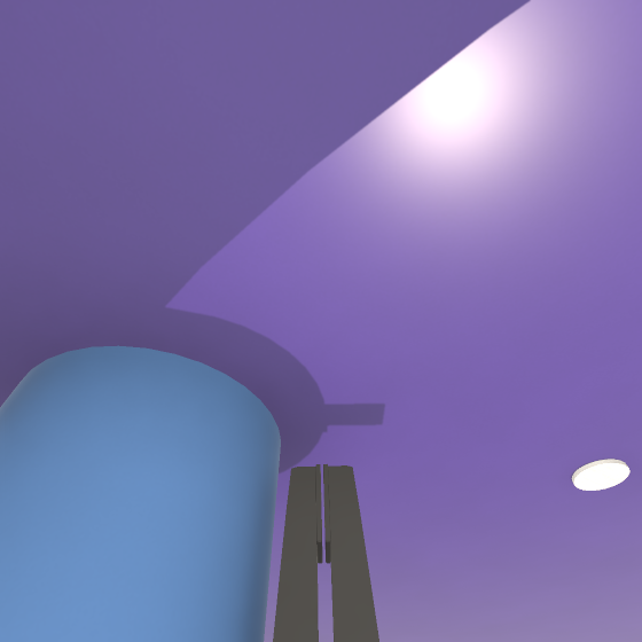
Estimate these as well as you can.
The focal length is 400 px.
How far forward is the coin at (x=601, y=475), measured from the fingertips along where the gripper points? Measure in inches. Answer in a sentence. The remaining forward travel before the fingers are even with the coin at (x=601, y=475) is 0.7 in.
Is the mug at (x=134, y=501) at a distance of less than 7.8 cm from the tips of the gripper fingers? Yep
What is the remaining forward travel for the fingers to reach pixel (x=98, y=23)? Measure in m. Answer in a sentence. In the gripper's forward direction, the gap from the tips to pixel (x=98, y=23) measures 0.019 m.
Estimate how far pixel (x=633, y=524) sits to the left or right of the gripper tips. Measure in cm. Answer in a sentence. Lining my fingers up with pixel (x=633, y=524) takes a sideways move of 14.6 cm right.
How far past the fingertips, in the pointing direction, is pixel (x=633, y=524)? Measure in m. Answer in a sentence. The approach-axis offset between the TCP and pixel (x=633, y=524) is 0.020 m.
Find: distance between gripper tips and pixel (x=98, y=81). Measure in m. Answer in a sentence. From the fingertips, the distance to pixel (x=98, y=81) comes to 0.110 m.
